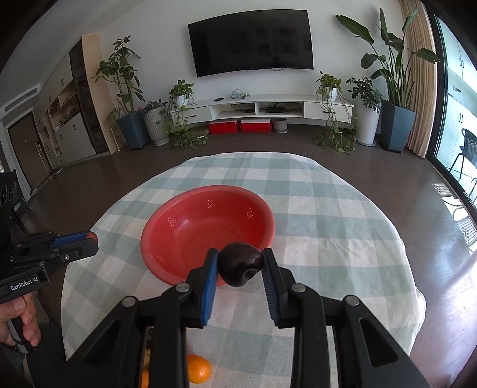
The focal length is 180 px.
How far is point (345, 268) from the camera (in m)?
0.23
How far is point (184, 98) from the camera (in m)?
1.81
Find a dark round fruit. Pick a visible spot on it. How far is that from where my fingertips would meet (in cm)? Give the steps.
Where the fingertips would meet: pixel (240, 257), depth: about 12.9 cm
Dark round fruit: pixel (239, 260), depth: about 10.5 cm
Ahead = object depth - fingertip depth = 10.5 - 12.9 = -2.4 cm
Right of the fingertips: about -0.1 cm
Down from the fingertips: about -0.5 cm
Straight-line distance = sqrt(ahead^2 + right^2 + down^2) = sqrt((-2.4)^2 + (-0.1)^2 + (-0.5)^2) = 2.5 cm
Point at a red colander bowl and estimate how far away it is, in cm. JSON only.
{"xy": [206, 217], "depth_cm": 33.4}
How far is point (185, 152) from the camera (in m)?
1.84
